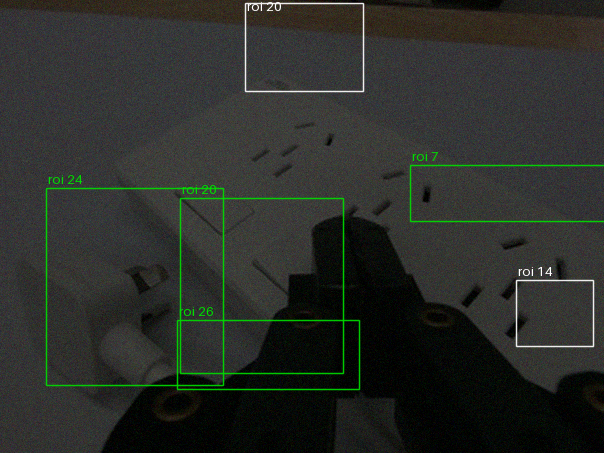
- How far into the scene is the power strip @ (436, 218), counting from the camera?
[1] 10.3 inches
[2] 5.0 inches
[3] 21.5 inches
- [2] 5.0 inches
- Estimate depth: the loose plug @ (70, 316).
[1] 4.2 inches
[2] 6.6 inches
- [1] 4.2 inches
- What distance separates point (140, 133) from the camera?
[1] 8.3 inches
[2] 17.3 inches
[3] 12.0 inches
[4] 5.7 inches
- [1] 8.3 inches
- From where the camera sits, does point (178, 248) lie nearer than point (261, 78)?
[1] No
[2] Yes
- [2] Yes
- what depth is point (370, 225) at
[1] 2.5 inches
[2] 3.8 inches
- [2] 3.8 inches
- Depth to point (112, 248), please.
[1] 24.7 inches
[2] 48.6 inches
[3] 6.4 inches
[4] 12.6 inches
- [3] 6.4 inches
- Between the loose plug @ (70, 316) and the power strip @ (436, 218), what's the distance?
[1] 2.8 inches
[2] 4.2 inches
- [2] 4.2 inches
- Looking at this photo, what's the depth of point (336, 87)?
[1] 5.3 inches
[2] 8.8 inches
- [2] 8.8 inches
